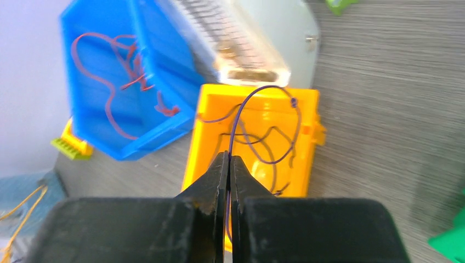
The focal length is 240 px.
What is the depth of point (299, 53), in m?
0.235
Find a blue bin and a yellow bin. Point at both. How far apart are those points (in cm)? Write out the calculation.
Blue bin: pixel (110, 17), depth ≈ 36.8 cm
Yellow bin: pixel (268, 112), depth ≈ 29.3 cm
Gap across the image ≈ 28.3 cm
Depth gap = 36.8 - 29.3 = 7.5 cm
Total distance = sqrt(gap across the image^2 + depth gap^2) = sqrt(28.3^2 + 7.5^2) = 29.3 cm
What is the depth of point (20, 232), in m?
0.440
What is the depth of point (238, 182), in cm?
9.5
